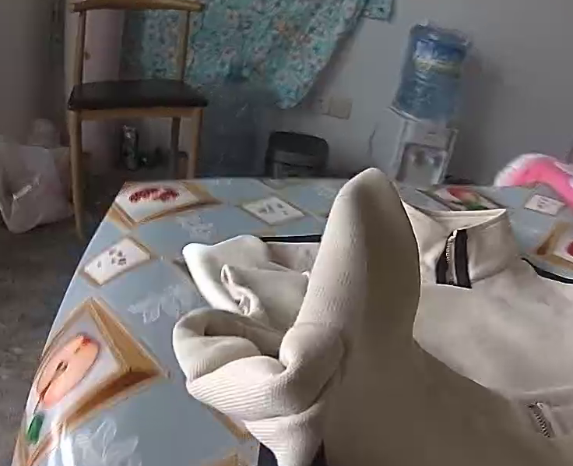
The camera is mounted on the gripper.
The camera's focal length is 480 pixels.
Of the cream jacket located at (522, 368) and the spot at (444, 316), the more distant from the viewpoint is the spot at (444, 316).
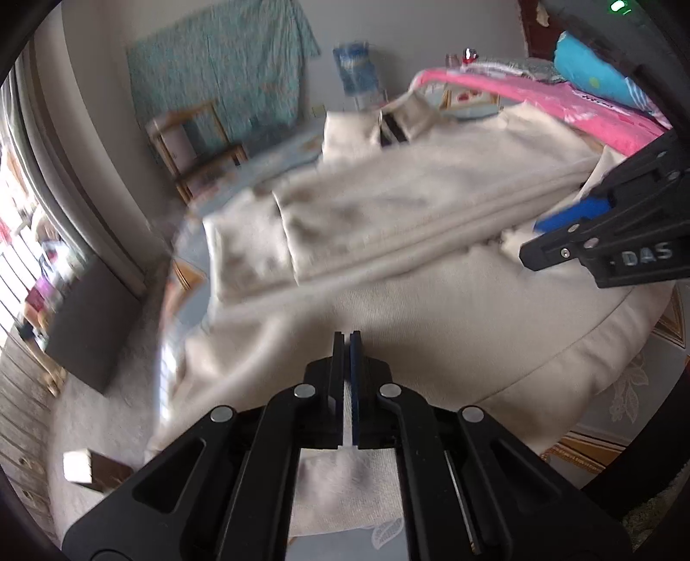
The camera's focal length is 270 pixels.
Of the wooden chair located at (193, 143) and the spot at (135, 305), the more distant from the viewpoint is the wooden chair located at (193, 143).
